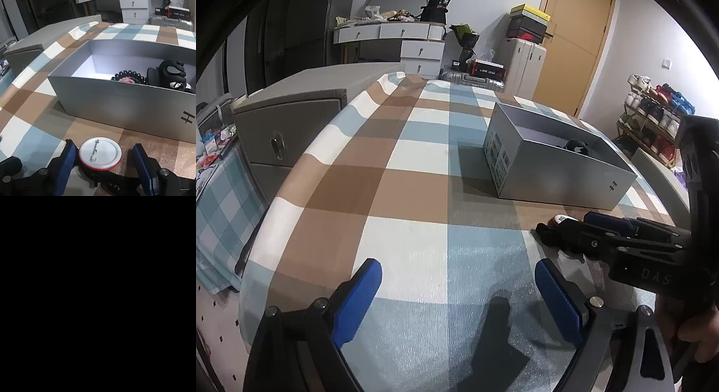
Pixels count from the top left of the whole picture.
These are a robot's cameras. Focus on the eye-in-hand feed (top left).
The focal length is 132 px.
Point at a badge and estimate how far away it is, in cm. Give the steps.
Pixel: (100, 153)
Edges: (78, 154), (121, 154)
Size in the image = 121 − 78 = 43 px
Real size ≈ 4.0 cm
Distance = focal length × real size / size in the image = 132 × 4.0 / 43 = 12.3 cm
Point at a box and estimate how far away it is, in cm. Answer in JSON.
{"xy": [144, 105], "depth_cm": 10.4}
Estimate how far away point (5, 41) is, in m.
1.142
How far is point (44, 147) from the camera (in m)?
0.144
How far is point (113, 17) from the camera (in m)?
1.491
